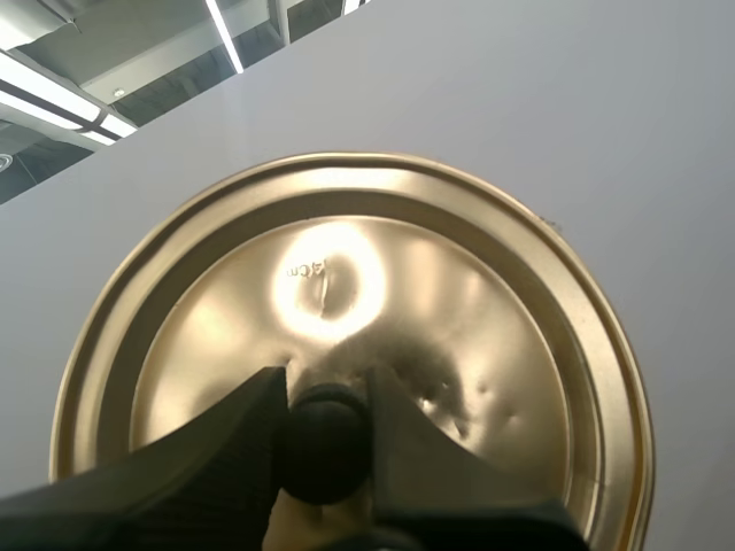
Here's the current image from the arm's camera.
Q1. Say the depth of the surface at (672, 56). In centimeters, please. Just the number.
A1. 41.6

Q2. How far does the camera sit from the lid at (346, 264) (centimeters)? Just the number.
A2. 14.1

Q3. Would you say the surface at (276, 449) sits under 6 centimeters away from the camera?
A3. no

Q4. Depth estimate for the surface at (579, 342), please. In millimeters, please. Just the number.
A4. 128

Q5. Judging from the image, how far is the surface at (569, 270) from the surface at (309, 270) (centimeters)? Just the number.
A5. 7.8

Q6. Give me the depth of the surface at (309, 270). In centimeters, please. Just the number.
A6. 14.2

